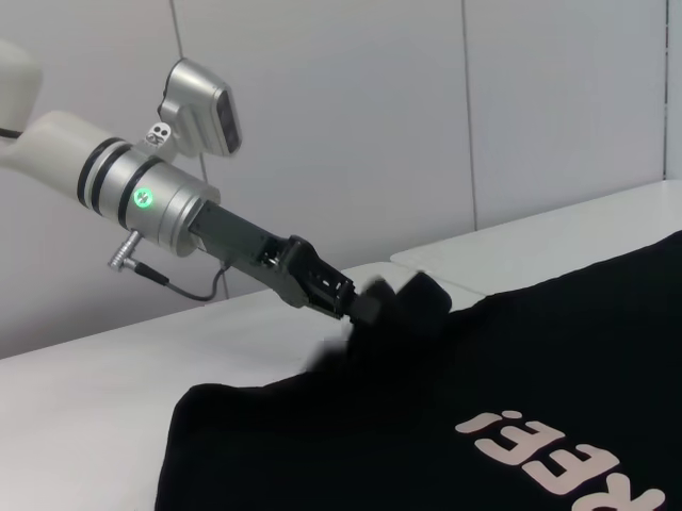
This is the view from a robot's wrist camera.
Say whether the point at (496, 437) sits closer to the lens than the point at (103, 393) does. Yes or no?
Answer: Yes
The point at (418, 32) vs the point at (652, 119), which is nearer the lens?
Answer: The point at (418, 32)
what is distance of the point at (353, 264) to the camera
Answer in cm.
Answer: Roughly 92.9cm
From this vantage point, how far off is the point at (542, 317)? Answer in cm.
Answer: Roughly 62.1cm
